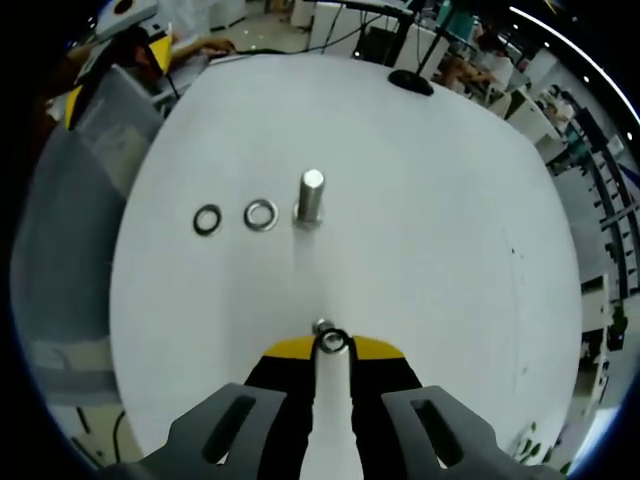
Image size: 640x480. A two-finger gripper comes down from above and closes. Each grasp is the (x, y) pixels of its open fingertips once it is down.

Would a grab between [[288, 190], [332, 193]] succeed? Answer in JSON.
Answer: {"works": true}

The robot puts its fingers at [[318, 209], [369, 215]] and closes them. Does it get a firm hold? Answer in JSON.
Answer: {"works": false, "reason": "finger_hits_object"}

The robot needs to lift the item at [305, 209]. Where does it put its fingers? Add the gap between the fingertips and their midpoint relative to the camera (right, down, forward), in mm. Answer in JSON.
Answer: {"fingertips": [[277, 183], [342, 217]], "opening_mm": 65, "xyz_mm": [-15, -38, 178]}

